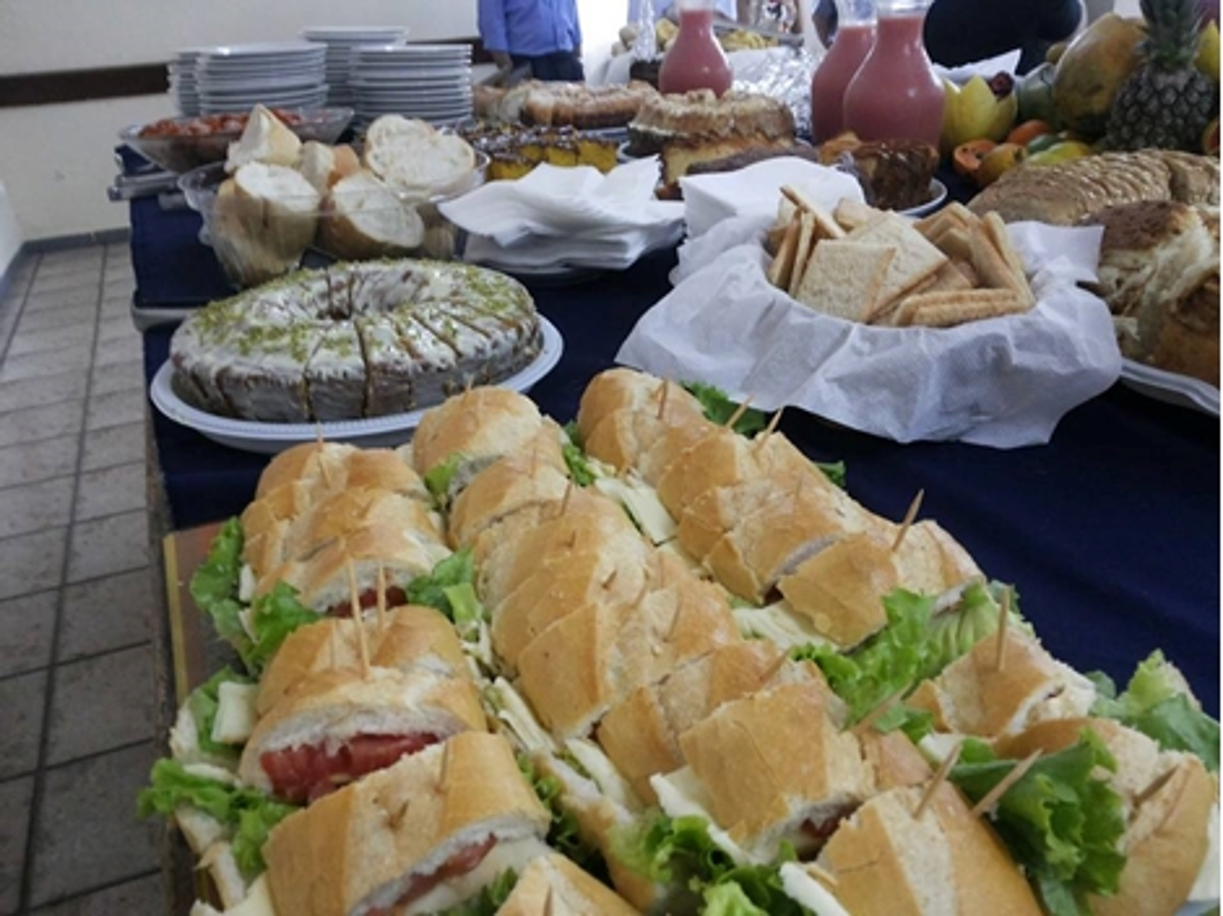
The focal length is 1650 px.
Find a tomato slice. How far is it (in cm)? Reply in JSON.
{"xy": [336, 766], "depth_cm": 58.7}
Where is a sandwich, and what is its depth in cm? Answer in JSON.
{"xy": [355, 727], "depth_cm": 58.8}
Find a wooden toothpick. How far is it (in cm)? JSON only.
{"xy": [357, 620], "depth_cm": 59.8}
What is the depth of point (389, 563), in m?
0.664
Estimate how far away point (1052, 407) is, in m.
0.811
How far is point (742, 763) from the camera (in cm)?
54.2
